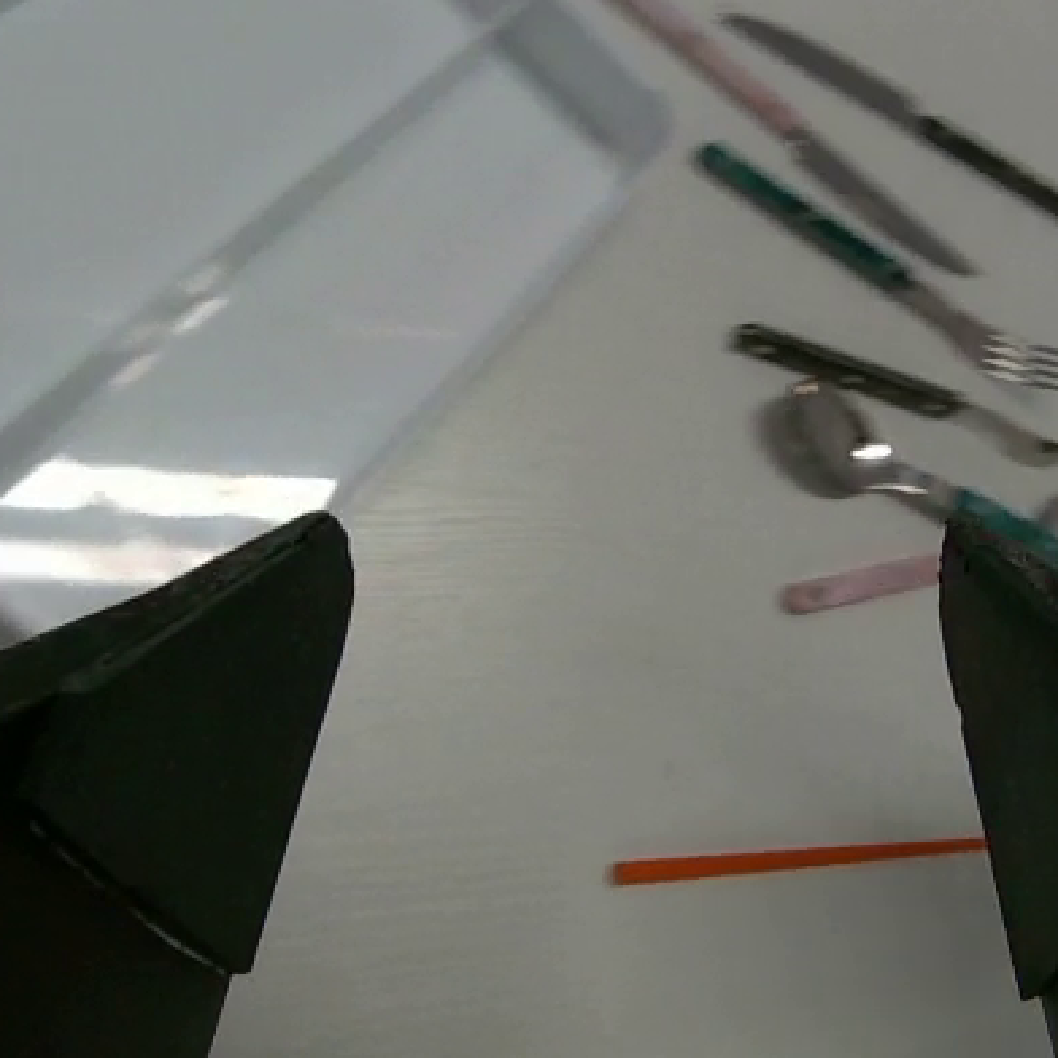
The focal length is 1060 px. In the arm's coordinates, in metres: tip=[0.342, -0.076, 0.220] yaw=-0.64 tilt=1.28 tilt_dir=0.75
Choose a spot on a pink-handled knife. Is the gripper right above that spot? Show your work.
Pink-handled knife: pixel (676, 25)
Going straight down, the gripper lands at: (303, 675)
Error right in the picture ~ 0.113 m
Error up in the picture ~ 0.271 m
Picture right, in the arm's axes = (cos(yaw), sin(yaw)) = (cos(-0.64), sin(-0.64)) = (0.802, -0.597)
Picture up, in the arm's axes = (-sin(yaw), cos(yaw)) = (0.597, 0.802)
Move = error right * picture right + error up * picture up = 0.113 * (0.802, -0.597) + 0.271 * (0.597, 0.802) = (0.252, 0.150) m
New position = tip + move = (0.342, -0.076) + (0.252, 0.150) = (0.594, 0.074) m
Distance to move = sqrt(0.252**2 + 0.150**2) = 0.293 m
Lined up (within 0.02 m)? 0.293 >= 0.02, so no
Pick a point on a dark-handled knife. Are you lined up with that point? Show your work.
Dark-handled knife: pixel (1010, 174)
Going straight down, the gripper lands at: (303, 675)
Error right in the picture ~ 0.301 m
Error up in the picture ~ 0.259 m
Picture right, in the arm's axes = (cos(yaw), sin(yaw)) = (cos(-0.64), sin(-0.64)) = (0.802, -0.597)
Picture up, in the arm's axes = (-sin(yaw), cos(yaw)) = (0.597, 0.802)
Move = error right * picture right + error up * picture up = 0.301 * (0.802, -0.597) + 0.259 * (0.597, 0.802) = (0.396, 0.028) m
New position = tip + move = (0.342, -0.076) + (0.396, 0.028) = (0.738, -0.048) m
Distance to move = sqrt(0.396**2 + 0.028**2) = 0.397 m
Lined up (within 0.02 m)? 0.397 >= 0.02, so no
